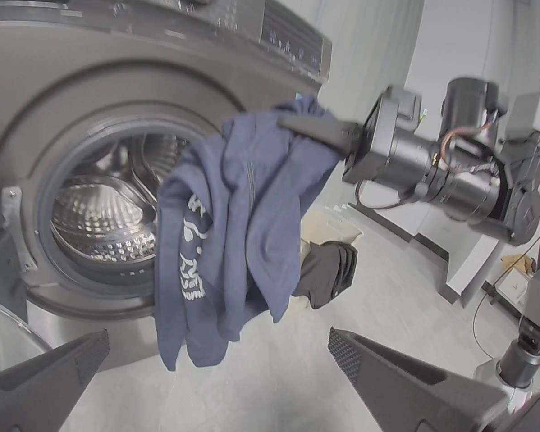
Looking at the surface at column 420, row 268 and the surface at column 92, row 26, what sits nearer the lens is the surface at column 92, row 26.
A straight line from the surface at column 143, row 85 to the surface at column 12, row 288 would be 11.4 inches long.
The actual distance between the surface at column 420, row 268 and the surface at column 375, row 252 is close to 20.7 inches.
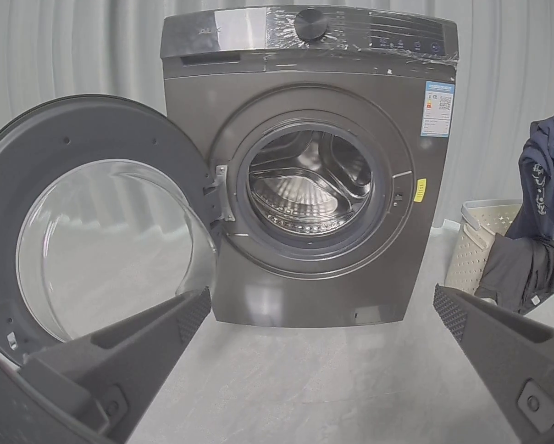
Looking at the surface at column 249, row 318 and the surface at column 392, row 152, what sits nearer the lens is the surface at column 392, row 152.
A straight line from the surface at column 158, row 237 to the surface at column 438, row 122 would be 50.0 inches long.
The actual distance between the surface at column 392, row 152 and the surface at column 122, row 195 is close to 47.8 inches.
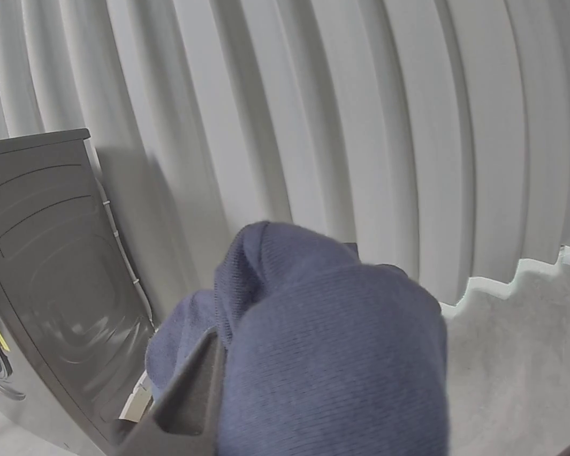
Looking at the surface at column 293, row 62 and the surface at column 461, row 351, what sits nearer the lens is the surface at column 293, row 62.
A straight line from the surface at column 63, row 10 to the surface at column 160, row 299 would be 40.7 inches long.
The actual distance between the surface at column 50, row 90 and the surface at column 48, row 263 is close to 25.0 inches.
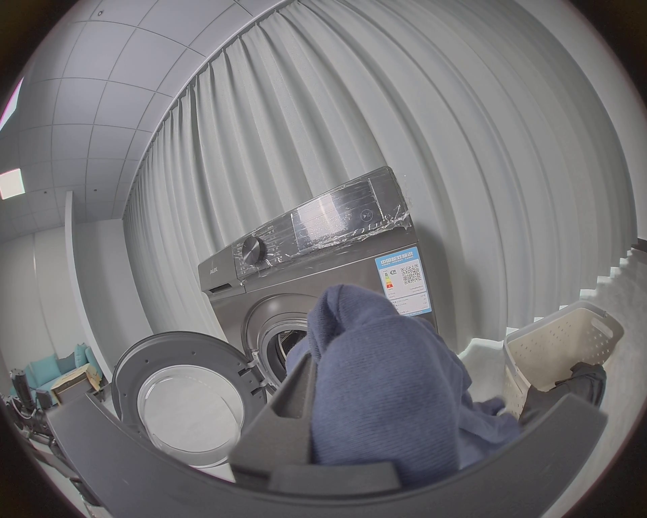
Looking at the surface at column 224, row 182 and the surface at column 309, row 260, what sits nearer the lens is the surface at column 309, row 260.
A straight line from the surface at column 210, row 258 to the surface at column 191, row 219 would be 44.1 inches long.
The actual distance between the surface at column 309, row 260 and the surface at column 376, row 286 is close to 4.9 inches.
